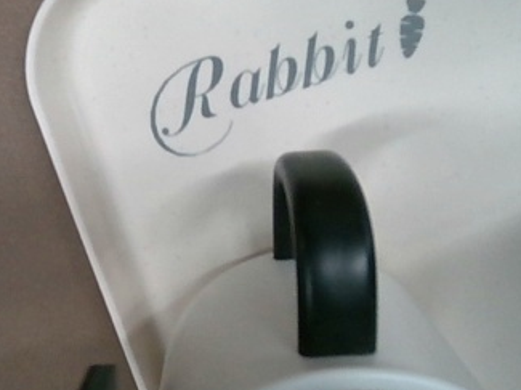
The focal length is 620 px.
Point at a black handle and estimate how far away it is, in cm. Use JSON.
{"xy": [321, 219], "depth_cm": 12.3}
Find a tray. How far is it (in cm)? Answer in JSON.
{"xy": [464, 13], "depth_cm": 17.9}
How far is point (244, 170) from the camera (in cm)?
19.2
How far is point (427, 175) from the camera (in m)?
0.190
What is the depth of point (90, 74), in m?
0.186
